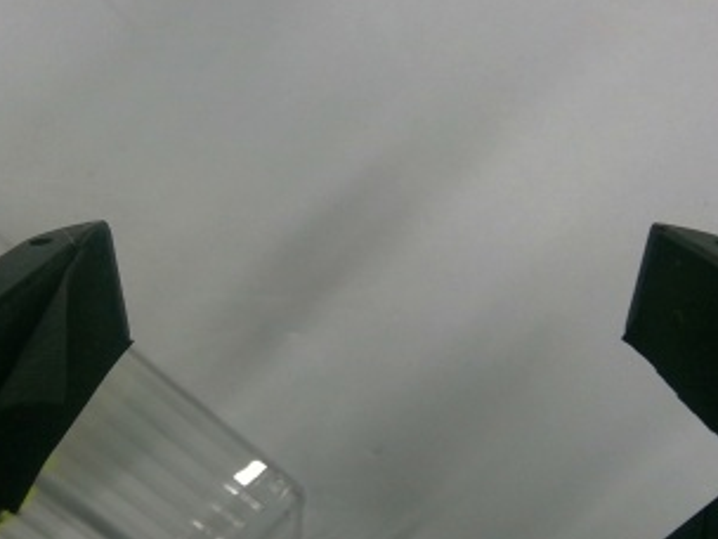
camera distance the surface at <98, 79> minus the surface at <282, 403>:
-2.5 centimetres
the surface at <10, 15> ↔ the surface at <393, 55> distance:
12.1 centimetres
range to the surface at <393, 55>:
16.8 centimetres
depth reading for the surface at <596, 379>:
19.4 centimetres
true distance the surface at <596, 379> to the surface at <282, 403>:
11.8 centimetres
